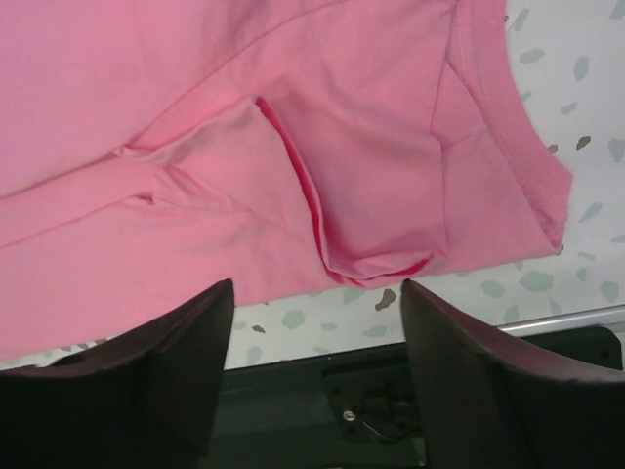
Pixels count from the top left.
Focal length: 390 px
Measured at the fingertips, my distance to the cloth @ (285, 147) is 12 cm.
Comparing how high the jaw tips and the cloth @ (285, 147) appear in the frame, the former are lower.
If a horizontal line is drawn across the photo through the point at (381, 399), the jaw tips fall above it.
